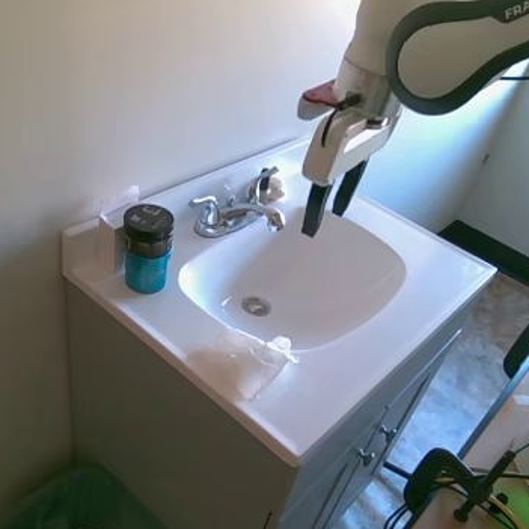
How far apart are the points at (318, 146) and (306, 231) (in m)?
0.145
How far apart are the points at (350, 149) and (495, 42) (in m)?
0.213
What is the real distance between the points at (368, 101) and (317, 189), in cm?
11.9
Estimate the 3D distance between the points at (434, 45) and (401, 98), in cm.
6.3
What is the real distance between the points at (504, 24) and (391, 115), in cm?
19.0
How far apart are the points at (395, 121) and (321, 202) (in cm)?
16.2
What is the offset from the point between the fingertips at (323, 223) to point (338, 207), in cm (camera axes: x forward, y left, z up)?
1.9, -2.5, 2.7
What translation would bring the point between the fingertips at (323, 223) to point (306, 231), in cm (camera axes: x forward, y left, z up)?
-3.6, 2.9, -1.6
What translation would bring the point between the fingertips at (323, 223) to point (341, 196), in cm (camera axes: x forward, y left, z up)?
0.8, -2.7, 4.0
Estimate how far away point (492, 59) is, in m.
0.523
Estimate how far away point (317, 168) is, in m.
0.688
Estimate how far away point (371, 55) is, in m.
0.653
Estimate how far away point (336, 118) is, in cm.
66.1
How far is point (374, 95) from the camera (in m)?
0.672
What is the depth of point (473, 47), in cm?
52.2
